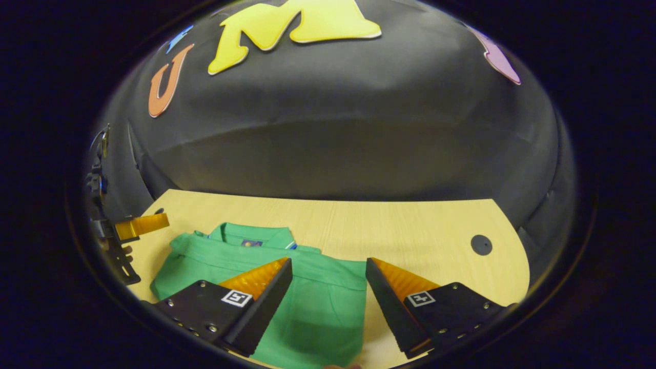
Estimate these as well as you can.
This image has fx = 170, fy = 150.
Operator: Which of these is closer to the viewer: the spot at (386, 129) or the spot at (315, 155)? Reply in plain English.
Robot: Should be the spot at (386, 129).
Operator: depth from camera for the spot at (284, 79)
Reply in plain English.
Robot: Approximately 20.4 cm.
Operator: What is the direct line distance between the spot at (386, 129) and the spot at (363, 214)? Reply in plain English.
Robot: Somewhere around 17.4 cm.
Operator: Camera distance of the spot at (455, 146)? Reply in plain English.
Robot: 22.8 cm or so.
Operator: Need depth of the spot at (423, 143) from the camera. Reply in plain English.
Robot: It's roughly 24.1 cm from the lens.
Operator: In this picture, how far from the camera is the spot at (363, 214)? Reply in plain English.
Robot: 29.5 cm.
